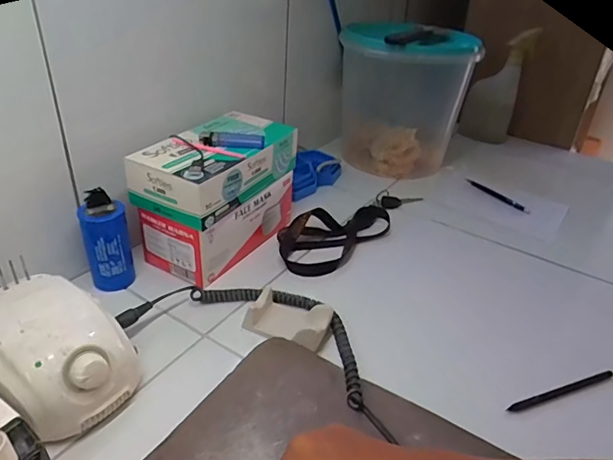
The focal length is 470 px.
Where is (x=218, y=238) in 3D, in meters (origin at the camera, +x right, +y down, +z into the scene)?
(-0.106, 0.010, 0.567)

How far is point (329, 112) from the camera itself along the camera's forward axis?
96.0 centimetres

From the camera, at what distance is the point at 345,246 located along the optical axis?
0.662m

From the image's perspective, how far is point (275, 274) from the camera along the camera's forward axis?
0.631 m

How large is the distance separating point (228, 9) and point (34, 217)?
0.458m

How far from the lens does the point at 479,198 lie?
82.8 centimetres

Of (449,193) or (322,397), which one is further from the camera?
(449,193)

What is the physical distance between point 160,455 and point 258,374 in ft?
0.379

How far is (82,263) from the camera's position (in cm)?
54.9

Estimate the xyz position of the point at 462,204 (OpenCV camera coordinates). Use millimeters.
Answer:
(269, -44, 802)

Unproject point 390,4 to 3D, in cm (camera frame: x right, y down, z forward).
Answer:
(19.4, -52.3, 108.0)

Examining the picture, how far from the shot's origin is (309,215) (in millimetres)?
668

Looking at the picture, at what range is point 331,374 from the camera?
1.552ft

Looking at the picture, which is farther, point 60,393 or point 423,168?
point 423,168

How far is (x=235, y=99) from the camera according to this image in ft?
2.688

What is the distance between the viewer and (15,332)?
392mm

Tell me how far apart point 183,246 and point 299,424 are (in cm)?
24.7

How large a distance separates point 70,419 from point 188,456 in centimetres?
10.1

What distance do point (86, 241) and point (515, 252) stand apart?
1.927 ft

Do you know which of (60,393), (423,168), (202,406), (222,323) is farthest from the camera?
(423,168)

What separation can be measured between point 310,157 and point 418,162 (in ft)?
0.778

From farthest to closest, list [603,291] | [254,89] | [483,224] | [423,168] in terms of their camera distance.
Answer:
[423,168], [254,89], [483,224], [603,291]

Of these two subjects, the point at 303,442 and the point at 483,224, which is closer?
the point at 303,442
